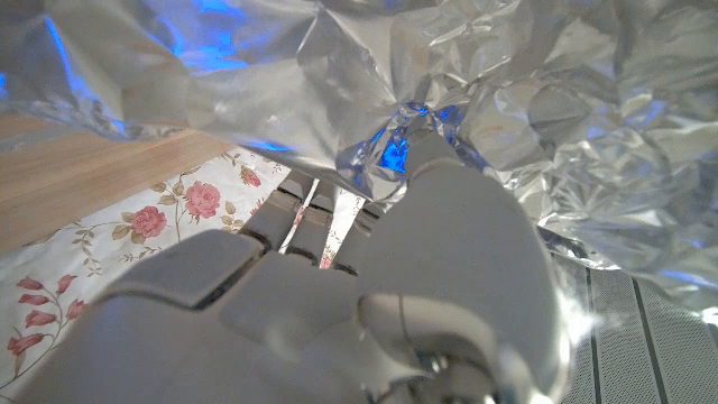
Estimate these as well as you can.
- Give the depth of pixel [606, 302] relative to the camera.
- 141.9 centimetres
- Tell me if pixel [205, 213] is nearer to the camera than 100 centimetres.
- Yes
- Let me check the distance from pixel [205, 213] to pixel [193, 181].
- 6.2 centimetres
